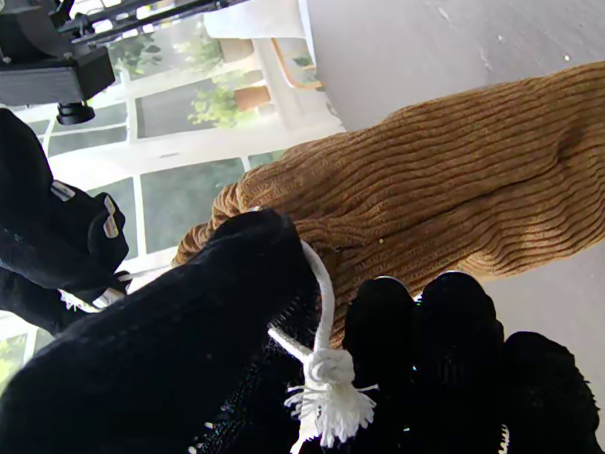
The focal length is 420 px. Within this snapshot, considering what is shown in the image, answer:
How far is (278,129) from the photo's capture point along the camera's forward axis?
0.87 meters

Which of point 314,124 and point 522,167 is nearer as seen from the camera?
point 522,167

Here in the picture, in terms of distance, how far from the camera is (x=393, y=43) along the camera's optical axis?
492 millimetres

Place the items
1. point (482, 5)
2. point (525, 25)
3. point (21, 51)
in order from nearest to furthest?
1. point (21, 51)
2. point (525, 25)
3. point (482, 5)

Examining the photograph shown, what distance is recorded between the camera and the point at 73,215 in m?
0.24

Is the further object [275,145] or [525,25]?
[275,145]

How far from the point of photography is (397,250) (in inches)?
5.36

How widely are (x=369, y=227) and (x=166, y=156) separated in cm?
77.5

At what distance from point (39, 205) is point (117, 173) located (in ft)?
2.10

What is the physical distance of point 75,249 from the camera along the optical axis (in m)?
0.23

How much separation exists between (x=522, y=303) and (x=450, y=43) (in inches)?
9.08

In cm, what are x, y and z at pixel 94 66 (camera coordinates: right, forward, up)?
(-9.6, 20.5, 7.4)

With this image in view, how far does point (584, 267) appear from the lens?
271mm

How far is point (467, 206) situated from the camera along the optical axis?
143 millimetres

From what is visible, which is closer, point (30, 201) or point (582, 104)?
point (582, 104)

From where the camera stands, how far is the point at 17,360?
597 mm

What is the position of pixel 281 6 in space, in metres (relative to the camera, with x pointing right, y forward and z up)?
(-0.049, 1.070, 0.528)

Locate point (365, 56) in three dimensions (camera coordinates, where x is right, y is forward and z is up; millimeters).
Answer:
(88, 607, 235)

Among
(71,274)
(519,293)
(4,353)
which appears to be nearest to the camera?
(71,274)

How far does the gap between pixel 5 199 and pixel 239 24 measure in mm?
966

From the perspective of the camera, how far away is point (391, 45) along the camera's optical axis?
0.50 m

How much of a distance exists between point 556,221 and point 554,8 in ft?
0.54

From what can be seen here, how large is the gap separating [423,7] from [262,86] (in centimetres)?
60.8
